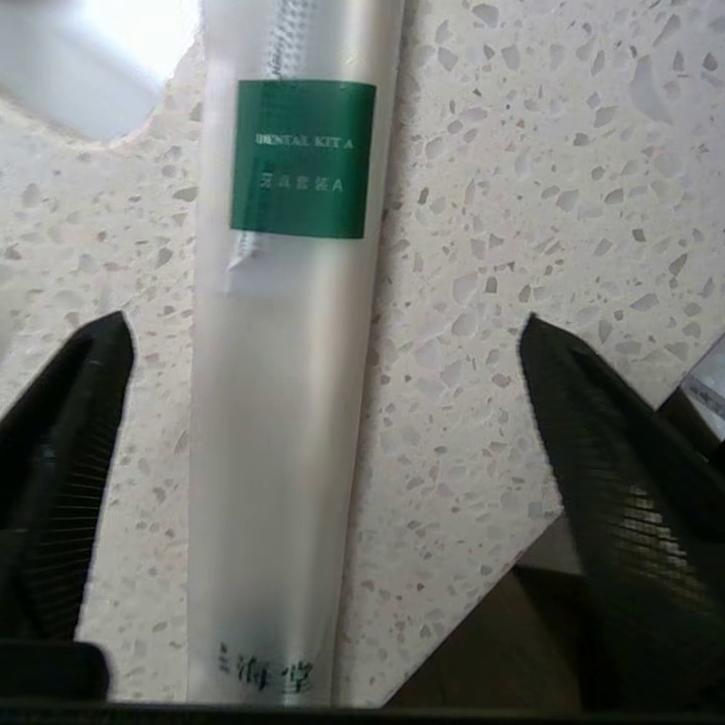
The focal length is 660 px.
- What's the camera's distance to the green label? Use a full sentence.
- Seen from the camera, the green label lies at a depth of 122 mm.
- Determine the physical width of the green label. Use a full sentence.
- To fit around the green label, the fingers should spread 26 mm.
